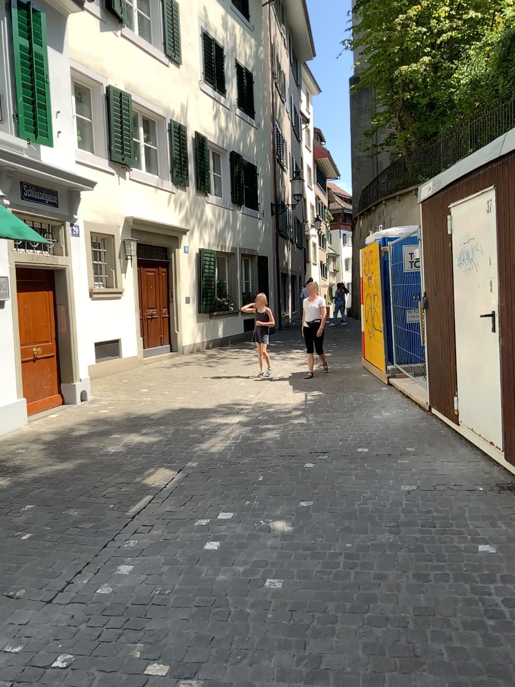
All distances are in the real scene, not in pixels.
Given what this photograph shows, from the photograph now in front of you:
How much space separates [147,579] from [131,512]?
100cm

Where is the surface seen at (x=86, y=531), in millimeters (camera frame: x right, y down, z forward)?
(-1139, 1252, 3768)

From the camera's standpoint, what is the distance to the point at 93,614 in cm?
281

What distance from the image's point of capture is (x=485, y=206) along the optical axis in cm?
435

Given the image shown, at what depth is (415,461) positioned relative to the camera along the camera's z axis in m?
4.74

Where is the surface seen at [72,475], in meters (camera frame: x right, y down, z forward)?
(-1.59, 1.14, 4.87)

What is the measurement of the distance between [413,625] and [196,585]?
1.13 meters

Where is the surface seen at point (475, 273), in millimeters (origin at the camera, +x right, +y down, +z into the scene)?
(1771, -555, 4680)

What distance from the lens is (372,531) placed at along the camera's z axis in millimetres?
3508

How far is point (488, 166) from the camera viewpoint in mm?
4328

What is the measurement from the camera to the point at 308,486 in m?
4.39

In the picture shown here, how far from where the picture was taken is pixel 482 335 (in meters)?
4.61

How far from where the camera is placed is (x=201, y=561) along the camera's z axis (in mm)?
3281

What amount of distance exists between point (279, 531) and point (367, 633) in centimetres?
116

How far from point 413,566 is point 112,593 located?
159 cm

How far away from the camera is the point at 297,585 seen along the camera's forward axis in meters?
2.95
